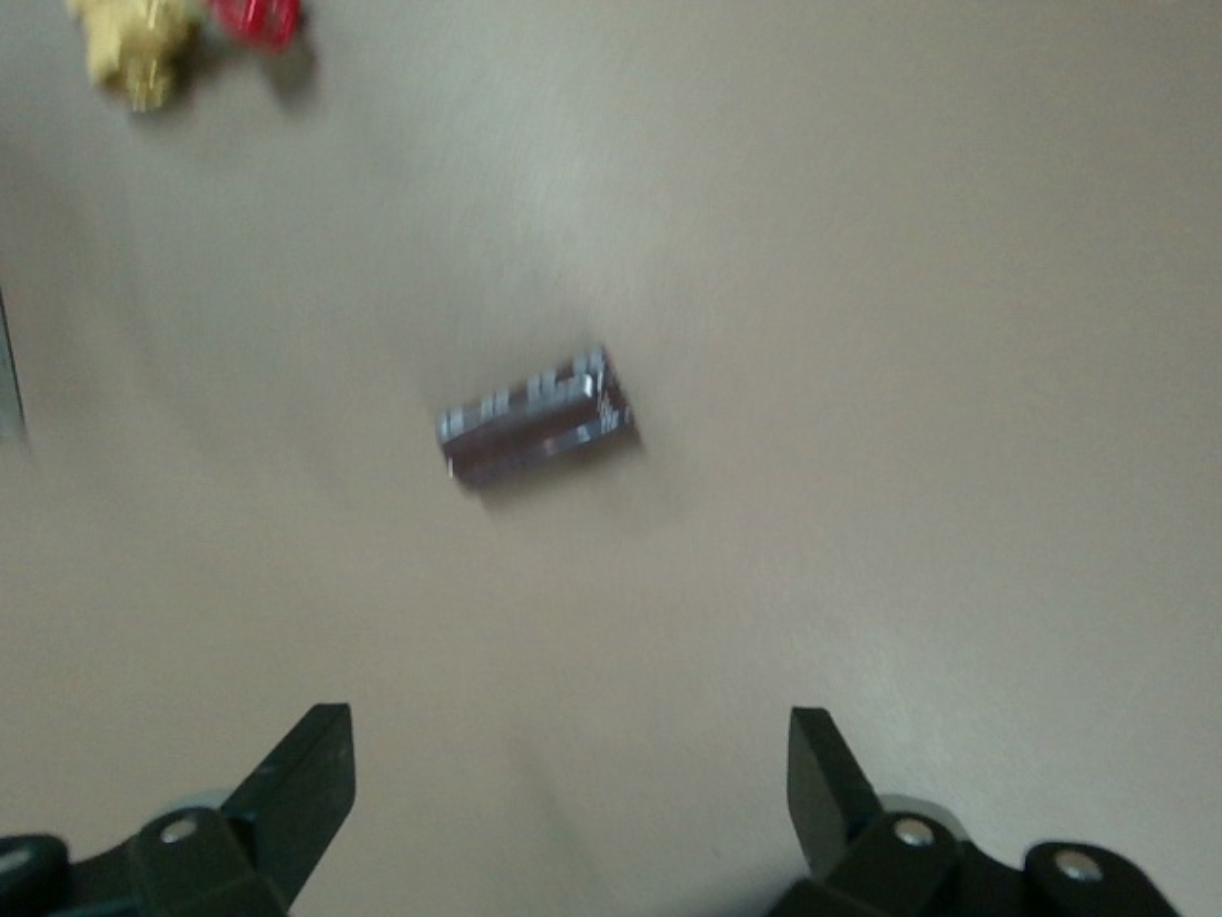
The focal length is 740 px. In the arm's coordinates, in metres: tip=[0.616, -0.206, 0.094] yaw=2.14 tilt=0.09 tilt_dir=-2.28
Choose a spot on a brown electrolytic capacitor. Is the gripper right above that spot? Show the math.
Brown electrolytic capacitor: pixel (569, 405)
Spot straight below the gripper: (596, 641)
Gap right in the image ~ -0.006 m
Gap up in the image ~ 0.082 m
Image right, in the arm's axes = (cos(yaw), sin(yaw)) = (cos(2.14), sin(2.14)) = (-0.539, 0.842)
Image up, in the arm's axes = (-sin(yaw), cos(yaw)) = (-0.842, -0.539)
Move = gap right * image right + gap up * image up = -0.006 * (-0.539, 0.842) + 0.082 * (-0.842, -0.539) = (-0.066, -0.049) m
Goal = tip + move = (0.616, -0.206) + (-0.066, -0.049) = (0.550, -0.255) m
Distance to move = sqrt((-0.066)**2 + (-0.049)**2) = 0.082 m
Lined up (within 0.02 m)? 0.082 >= 0.02, so no
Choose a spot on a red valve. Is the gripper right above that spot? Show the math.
Red valve: pixel (273, 33)
Spot straight below the gripper: (596, 641)
Gap right in the image ~ -0.105 m
Gap up in the image ~ 0.211 m
Image right, in the arm's axes = (cos(yaw), sin(yaw)) = (cos(2.14), sin(2.14)) = (-0.539, 0.842)
Image up, in the arm's axes = (-sin(yaw), cos(yaw)) = (-0.842, -0.539)
Move = gap right * image right + gap up * image up = -0.105 * (-0.539, 0.842) + 0.211 * (-0.842, -0.539) = (-0.121, -0.202) m
Goal = tip + move = (0.616, -0.206) + (-0.121, -0.202) = (0.495, -0.408) m
Distance to move = sqrt((-0.121)**2 + (-0.202)**2) = 0.235 m
Lined up (within 0.02 m)? 0.235 >= 0.02, so no
